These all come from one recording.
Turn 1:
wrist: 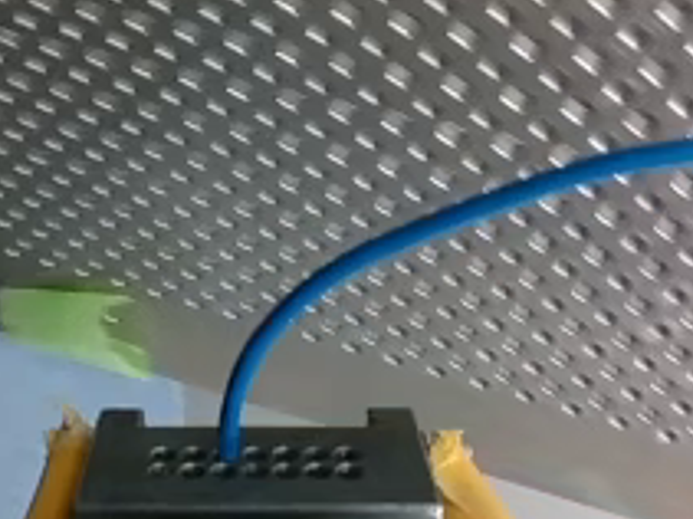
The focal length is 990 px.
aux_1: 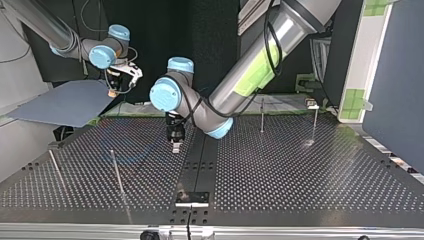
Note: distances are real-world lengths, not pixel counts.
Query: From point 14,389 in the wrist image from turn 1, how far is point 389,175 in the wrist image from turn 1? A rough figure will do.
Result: Point 389,175 in the wrist image from turn 1 lies at a distance from point 14,389 in the wrist image from turn 1 of about 30 centimetres.
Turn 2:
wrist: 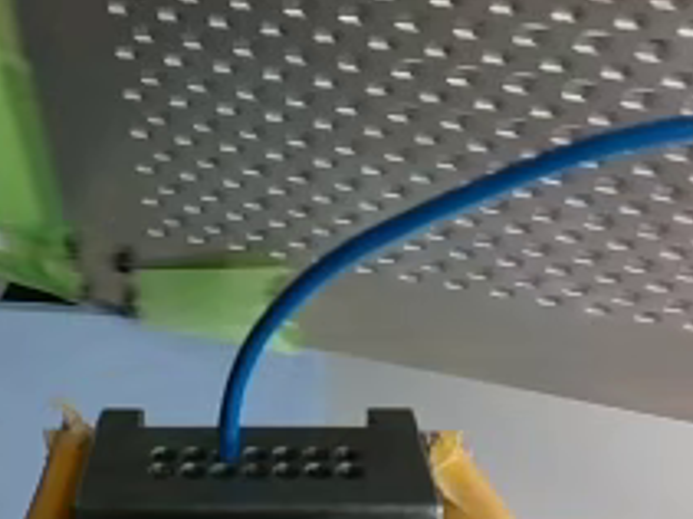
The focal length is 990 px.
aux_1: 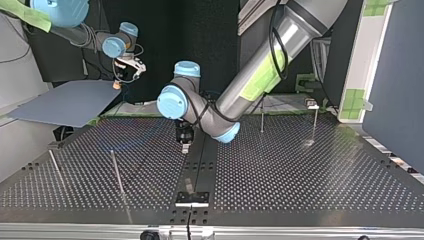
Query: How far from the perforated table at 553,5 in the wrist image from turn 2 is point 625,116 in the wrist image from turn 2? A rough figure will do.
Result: Straight-line distance, point 625,116 in the wrist image from turn 2 to the perforated table at 553,5 in the wrist image from turn 2: 5 centimetres.
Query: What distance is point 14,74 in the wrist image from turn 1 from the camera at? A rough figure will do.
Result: From where the picture was taken, point 14,74 in the wrist image from turn 1 is about 41 centimetres away.
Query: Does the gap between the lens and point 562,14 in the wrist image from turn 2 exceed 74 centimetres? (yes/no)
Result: no
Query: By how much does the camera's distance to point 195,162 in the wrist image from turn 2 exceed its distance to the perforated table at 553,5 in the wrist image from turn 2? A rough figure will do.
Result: Seen from the camera, point 195,162 in the wrist image from turn 2 lies further off than the perforated table at 553,5 in the wrist image from turn 2 by about 8 centimetres.
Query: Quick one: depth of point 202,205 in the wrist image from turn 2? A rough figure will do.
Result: The distance from the camera to point 202,205 in the wrist image from turn 2 comes out to 45 centimetres.
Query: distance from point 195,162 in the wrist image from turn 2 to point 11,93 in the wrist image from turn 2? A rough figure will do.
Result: The distance separating point 195,162 in the wrist image from turn 2 and point 11,93 in the wrist image from turn 2 is roughly 8 centimetres.
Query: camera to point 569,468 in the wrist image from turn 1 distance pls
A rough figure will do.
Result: The depth of point 569,468 in the wrist image from turn 1 is 48 centimetres.
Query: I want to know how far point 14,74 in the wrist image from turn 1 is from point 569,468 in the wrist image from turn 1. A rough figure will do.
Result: The distance from point 14,74 in the wrist image from turn 1 to point 569,468 in the wrist image from turn 1 is 31 centimetres.
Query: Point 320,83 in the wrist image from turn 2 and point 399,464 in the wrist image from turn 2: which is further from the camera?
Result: Of point 320,83 in the wrist image from turn 2 and point 399,464 in the wrist image from turn 2, the one sitting further away is point 320,83 in the wrist image from turn 2.
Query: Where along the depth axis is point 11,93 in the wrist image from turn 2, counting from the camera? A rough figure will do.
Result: Point 11,93 in the wrist image from turn 2 sits 42 centimetres from the camera.
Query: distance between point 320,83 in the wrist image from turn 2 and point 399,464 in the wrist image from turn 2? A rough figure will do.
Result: The Euclidean distance from point 320,83 in the wrist image from turn 2 to point 399,464 in the wrist image from turn 2 measures 29 centimetres.
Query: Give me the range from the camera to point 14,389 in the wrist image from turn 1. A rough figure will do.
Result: The z-distance from the camera to point 14,389 in the wrist image from turn 1 is 57 centimetres.
